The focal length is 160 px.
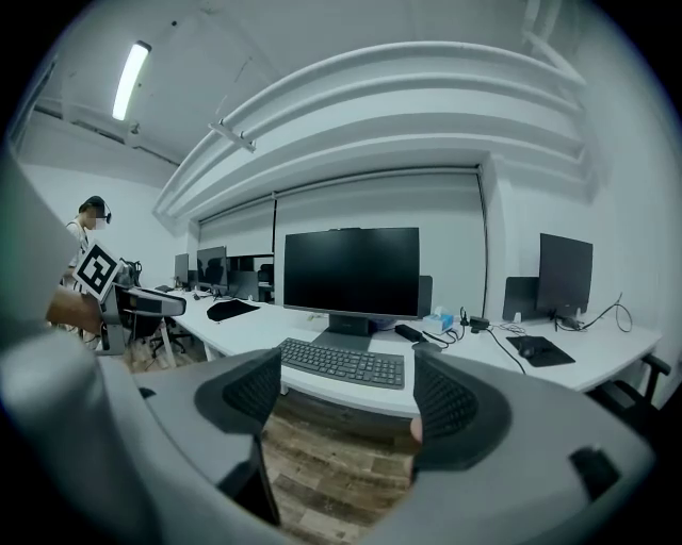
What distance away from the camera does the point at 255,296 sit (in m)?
1.22

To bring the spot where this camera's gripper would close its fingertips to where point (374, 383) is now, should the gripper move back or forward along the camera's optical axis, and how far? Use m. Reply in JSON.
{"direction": "forward", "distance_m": 0.250}

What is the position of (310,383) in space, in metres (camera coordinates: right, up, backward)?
(-0.086, -0.295, -0.368)

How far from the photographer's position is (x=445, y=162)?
35.71 inches

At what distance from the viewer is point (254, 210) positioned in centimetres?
163.7

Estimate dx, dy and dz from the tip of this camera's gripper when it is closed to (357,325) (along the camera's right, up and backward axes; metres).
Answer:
(0.066, -0.174, -0.550)

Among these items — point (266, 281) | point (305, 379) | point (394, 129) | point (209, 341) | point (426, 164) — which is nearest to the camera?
point (305, 379)

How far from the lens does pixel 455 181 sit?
3.114ft

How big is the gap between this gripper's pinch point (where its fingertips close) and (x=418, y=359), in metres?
0.06

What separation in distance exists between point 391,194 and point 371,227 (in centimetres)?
29.7

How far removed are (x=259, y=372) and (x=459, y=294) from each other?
1246 millimetres

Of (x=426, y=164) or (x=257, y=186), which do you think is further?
(x=257, y=186)

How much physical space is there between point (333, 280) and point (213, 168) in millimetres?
2205

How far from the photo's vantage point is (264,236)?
156.8 centimetres

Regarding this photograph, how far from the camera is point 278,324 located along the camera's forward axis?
31.12 inches

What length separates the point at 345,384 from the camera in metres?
0.37

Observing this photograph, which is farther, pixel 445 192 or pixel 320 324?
pixel 445 192

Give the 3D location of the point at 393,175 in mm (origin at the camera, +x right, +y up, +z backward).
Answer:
(381, 730, -1092)

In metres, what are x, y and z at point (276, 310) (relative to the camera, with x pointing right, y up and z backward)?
(-0.456, -0.267, -1.038)

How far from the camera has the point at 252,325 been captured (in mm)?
754

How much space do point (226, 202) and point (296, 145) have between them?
3.877ft

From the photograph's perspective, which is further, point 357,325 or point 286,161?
point 286,161

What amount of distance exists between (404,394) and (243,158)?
6.811 ft

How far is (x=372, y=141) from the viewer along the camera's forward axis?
95.9 centimetres

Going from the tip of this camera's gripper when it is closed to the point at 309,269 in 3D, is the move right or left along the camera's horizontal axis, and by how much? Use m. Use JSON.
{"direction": "left", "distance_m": 0.131}

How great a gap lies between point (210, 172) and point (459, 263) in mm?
2826

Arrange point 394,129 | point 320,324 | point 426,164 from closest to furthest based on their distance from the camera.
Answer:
point 320,324, point 394,129, point 426,164
